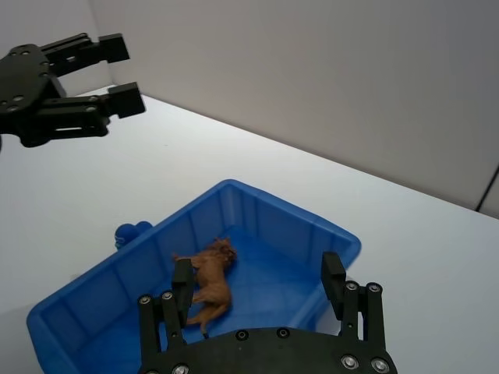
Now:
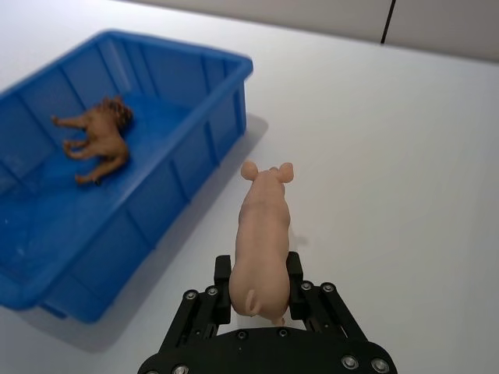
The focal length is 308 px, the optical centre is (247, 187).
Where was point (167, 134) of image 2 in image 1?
[265, 281]
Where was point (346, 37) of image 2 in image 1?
[439, 195]
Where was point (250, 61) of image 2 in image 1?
[359, 241]
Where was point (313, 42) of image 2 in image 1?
[405, 196]
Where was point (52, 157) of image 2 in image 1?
[162, 286]
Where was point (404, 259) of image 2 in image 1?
out of view
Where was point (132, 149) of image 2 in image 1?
[233, 294]
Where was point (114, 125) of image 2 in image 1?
[221, 269]
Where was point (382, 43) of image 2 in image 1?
[477, 210]
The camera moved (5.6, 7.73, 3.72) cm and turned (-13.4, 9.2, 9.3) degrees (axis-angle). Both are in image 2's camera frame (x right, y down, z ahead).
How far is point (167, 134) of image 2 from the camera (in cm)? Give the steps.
Match in image 1: (265, 281)
Lens distortion: small
Corrected for the turn = (265, 281) rotated by (13.4, -9.2, -9.3) degrees = (224, 206)
Disparity in y = 206 - 134 = 72 px
Pixels from centre = 206 - 187 = 19 px
Depth = (focal length * move down - pixels from centre * move ahead) / disparity = (308 * 7.73 - 19 * 3.72) / 72 = (2380.84 - 70.68) / 72 = 2310.16 / 72 = 32.1 cm
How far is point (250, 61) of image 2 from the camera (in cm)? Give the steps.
Match in image 1: (359, 241)
Lens distortion: small
Corrected for the turn = (359, 241) rotated by (13.4, -9.2, -9.3) degrees = (306, 154)
Disparity in y = 154 - 61 = 93 px
Pixels from centre = 154 - 187 = -33 px
Depth = (focal length * move down - pixels from centre * move ahead) / disparity = (308 * 7.73 - (-33) * 3.72) / 93 = (2380.84 - (-122.76)) / 93 = 2503.6 / 93 = 26.9 cm
